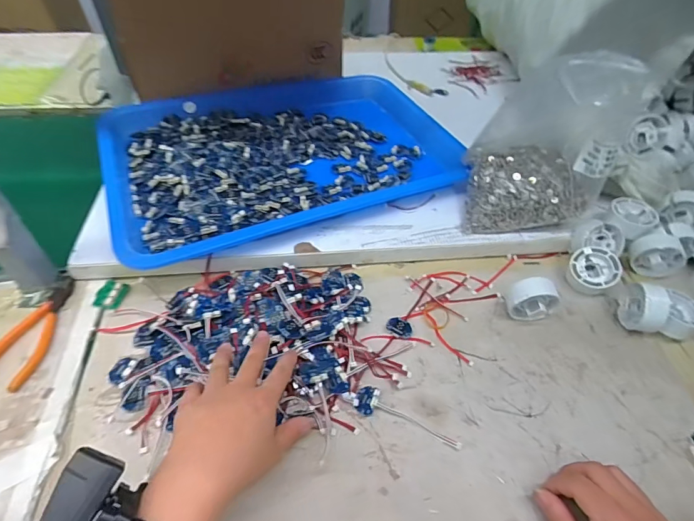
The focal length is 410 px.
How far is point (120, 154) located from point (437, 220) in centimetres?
45.4

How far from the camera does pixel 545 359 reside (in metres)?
0.437

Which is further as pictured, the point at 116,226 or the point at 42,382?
the point at 116,226

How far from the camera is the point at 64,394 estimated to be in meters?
0.399

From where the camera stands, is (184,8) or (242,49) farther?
(242,49)

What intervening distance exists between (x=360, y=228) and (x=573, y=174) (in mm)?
269

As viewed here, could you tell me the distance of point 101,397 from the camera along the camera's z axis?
39.9 centimetres

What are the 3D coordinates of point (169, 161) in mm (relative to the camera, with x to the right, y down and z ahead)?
(-250, -140, 575)

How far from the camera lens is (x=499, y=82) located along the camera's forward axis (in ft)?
2.848

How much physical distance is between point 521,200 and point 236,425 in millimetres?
415

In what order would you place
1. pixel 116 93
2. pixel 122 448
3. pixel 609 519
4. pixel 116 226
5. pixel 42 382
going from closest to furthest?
1. pixel 609 519
2. pixel 122 448
3. pixel 42 382
4. pixel 116 226
5. pixel 116 93

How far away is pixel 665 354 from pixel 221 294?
0.493 m

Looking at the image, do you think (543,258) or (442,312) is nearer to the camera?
(442,312)

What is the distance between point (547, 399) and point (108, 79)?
86.0 cm

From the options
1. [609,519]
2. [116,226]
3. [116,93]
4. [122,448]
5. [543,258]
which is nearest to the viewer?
[609,519]

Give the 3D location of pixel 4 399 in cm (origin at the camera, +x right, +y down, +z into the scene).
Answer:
(-33.2, 13.5, 39.4)

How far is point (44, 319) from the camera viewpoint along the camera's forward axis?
449 millimetres

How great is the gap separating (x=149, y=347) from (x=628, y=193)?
632 mm

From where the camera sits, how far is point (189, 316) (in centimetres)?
44.4

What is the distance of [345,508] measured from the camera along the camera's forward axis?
33.8cm

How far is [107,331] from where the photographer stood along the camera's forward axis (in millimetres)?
445

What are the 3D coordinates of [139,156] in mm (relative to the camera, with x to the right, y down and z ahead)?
(-292, -146, 572)

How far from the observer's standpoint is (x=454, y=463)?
36.4 cm
